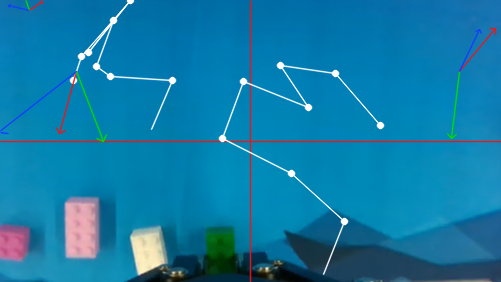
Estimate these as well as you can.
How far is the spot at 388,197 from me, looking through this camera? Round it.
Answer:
11 in.
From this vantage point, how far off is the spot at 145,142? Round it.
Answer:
11 in.
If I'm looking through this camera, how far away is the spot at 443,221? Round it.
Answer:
12 in.
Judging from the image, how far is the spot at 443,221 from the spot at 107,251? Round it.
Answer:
8 in.
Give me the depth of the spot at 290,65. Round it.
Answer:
11 in.
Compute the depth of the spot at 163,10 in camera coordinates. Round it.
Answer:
10 in.
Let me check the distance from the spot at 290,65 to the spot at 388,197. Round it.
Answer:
4 in.
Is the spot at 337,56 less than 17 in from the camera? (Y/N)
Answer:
Y.
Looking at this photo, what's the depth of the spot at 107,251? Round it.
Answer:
11 in.
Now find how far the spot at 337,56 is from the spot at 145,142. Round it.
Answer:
5 in.
